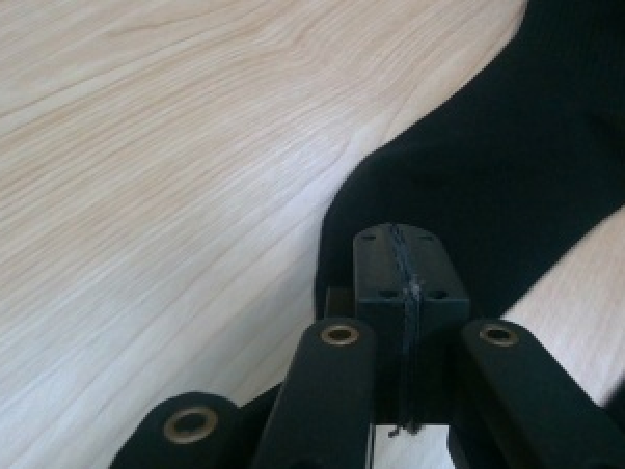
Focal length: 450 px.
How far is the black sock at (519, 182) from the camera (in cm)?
17.6
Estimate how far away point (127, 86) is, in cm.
16.4
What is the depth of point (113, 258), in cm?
13.6
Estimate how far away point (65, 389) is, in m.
0.12
